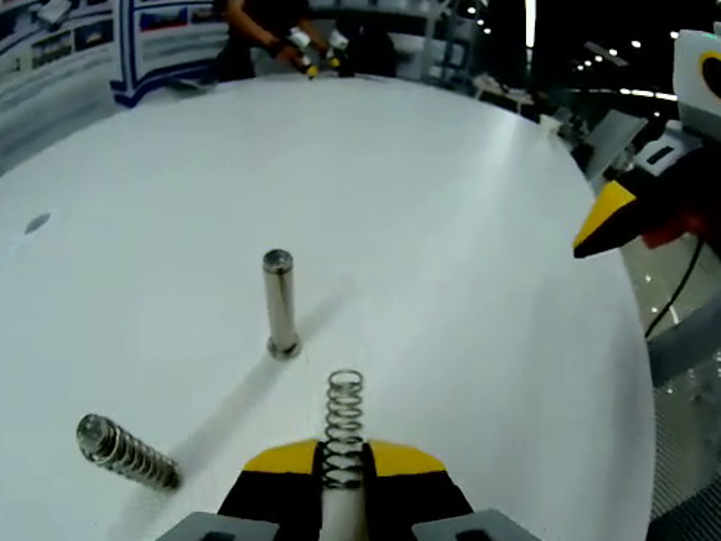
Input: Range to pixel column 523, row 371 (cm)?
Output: I'd estimate 15.5 centimetres.
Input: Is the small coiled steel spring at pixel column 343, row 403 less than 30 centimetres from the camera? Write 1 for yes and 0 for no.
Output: 1
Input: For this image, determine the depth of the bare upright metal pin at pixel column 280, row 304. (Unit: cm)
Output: That's 12.1 centimetres.
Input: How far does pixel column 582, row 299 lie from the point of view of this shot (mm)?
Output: Approximately 215 millimetres.
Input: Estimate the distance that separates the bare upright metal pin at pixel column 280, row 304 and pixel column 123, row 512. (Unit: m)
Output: The distance is about 0.117 metres.
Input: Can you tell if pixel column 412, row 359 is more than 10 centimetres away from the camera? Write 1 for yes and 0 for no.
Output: 1
